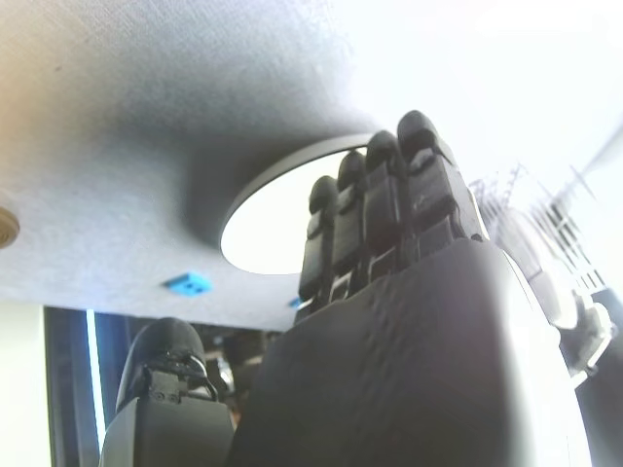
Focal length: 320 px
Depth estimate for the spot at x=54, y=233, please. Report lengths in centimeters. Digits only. 19.8
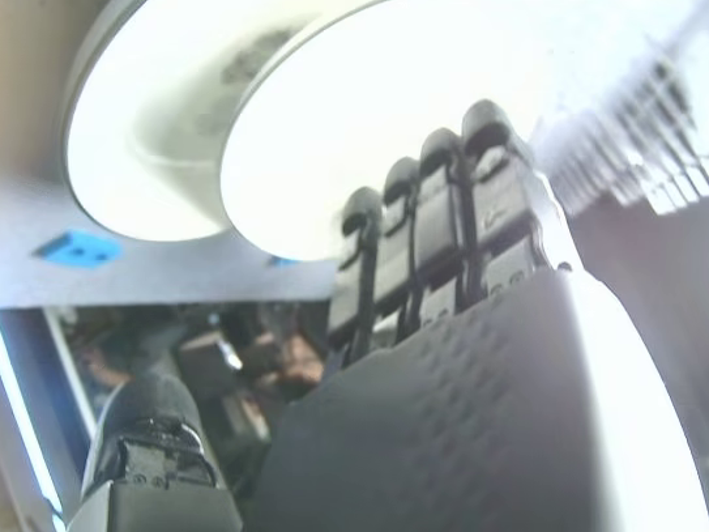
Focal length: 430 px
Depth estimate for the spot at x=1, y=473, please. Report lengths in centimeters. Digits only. 43.9
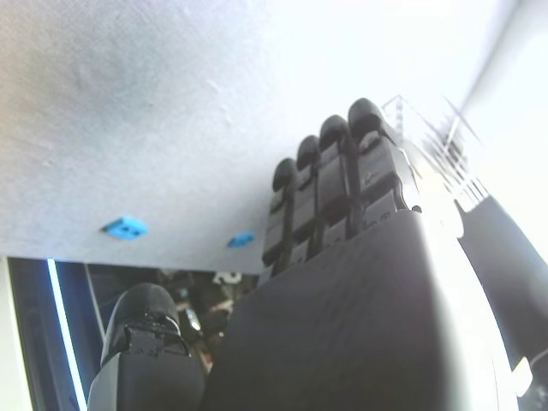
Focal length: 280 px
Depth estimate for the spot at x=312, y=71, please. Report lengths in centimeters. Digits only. 26.1
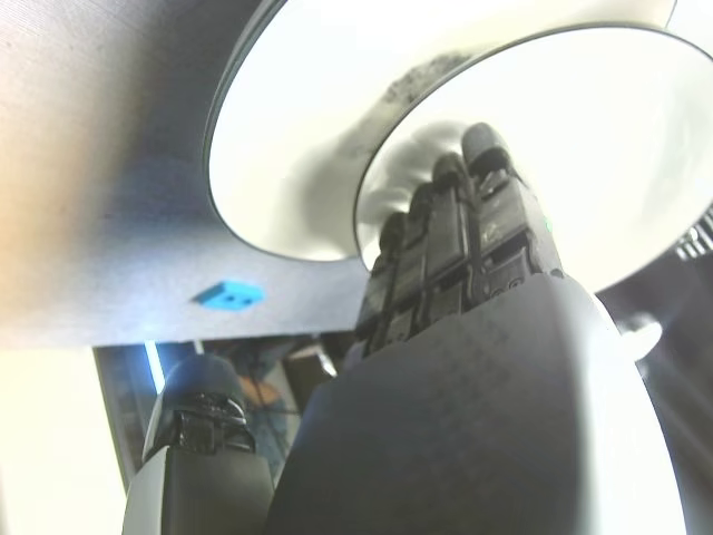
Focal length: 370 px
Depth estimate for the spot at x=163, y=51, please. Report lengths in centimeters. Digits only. 10.0
